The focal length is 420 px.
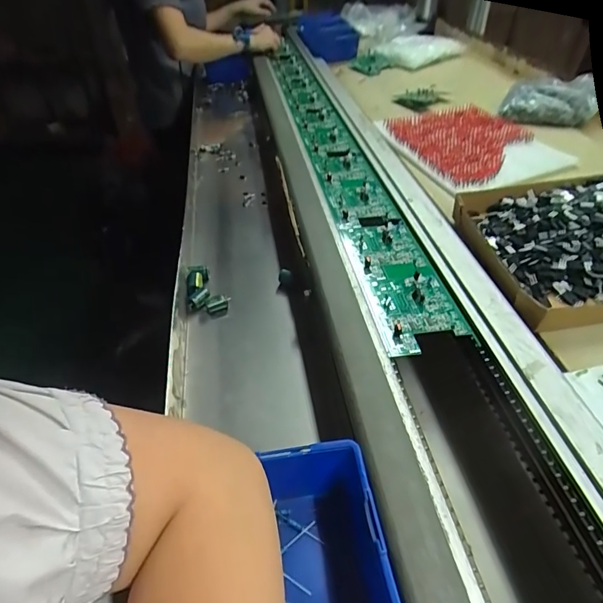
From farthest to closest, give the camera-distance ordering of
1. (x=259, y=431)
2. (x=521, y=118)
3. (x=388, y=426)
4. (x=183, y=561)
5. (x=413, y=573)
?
(x=521, y=118) > (x=259, y=431) > (x=388, y=426) > (x=413, y=573) > (x=183, y=561)

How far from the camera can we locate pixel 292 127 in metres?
0.782

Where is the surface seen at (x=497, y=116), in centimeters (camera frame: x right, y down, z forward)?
(37.7, -35.4, 80.0)

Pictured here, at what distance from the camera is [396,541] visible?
0.886 ft

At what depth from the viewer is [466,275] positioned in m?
0.469

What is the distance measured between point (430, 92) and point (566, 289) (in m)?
0.643

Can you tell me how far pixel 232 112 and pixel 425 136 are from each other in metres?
0.579

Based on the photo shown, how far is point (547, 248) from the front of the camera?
48.4 centimetres

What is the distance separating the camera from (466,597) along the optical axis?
0.247 meters

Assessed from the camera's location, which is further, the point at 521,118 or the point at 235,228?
the point at 521,118

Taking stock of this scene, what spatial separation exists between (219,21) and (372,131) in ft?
2.980

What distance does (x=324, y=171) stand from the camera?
0.692 meters

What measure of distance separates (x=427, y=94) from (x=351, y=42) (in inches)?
19.65

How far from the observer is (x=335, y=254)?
0.517 metres

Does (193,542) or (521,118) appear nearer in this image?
(193,542)

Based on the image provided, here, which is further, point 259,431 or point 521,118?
point 521,118

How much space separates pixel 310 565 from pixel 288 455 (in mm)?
83

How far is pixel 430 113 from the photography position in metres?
0.849

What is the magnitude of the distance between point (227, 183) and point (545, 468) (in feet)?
2.269

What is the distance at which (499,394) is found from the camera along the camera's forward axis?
38.2 cm

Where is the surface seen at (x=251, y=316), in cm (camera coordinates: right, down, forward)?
(-6.3, 1.9, 52.7)

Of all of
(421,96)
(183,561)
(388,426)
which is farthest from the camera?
(421,96)

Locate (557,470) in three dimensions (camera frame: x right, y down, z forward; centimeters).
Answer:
(19.7, 13.0, 32.1)
